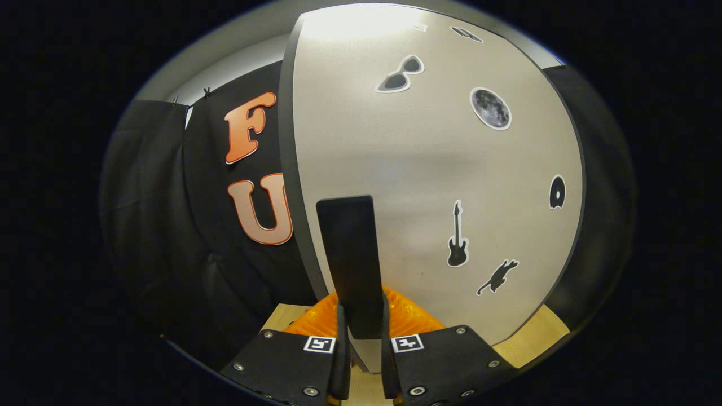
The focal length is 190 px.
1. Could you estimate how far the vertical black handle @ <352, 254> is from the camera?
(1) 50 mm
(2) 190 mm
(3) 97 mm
(3) 97 mm
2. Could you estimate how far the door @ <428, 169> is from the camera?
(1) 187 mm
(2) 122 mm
(2) 122 mm
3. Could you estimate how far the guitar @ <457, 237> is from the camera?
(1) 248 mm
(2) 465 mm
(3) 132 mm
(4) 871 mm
(3) 132 mm
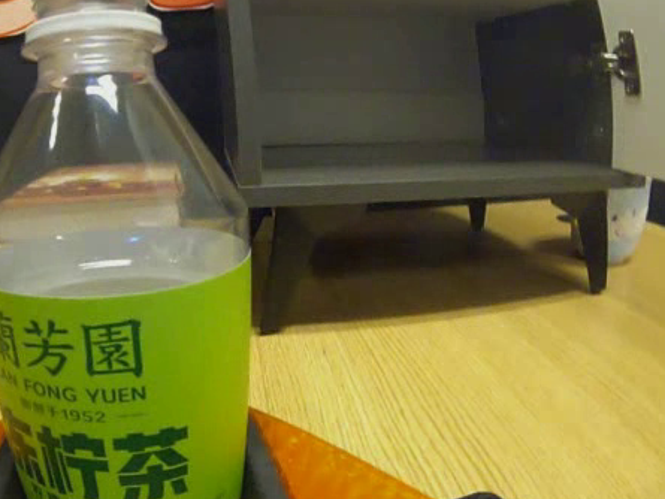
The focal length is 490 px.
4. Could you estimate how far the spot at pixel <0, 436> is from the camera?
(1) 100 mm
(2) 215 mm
(1) 100 mm
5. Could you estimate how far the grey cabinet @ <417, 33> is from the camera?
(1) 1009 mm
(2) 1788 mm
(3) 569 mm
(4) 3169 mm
(3) 569 mm
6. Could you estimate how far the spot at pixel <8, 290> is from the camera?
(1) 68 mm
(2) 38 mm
(1) 68 mm
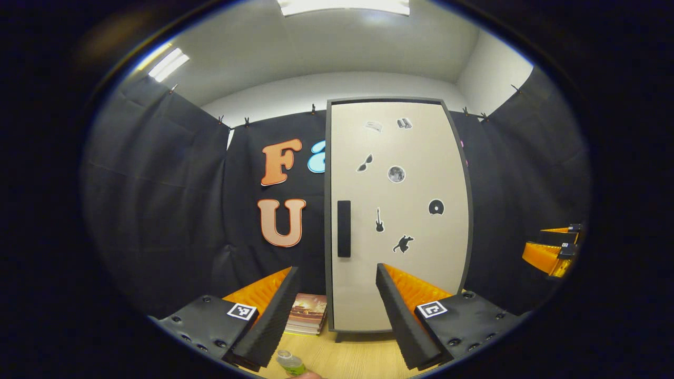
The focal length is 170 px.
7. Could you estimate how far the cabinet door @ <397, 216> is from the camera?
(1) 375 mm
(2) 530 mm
(1) 375 mm
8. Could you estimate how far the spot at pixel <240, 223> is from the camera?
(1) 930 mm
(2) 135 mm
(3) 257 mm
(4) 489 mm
(1) 930 mm
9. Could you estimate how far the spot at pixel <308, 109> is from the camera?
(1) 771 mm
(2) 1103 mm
(2) 1103 mm
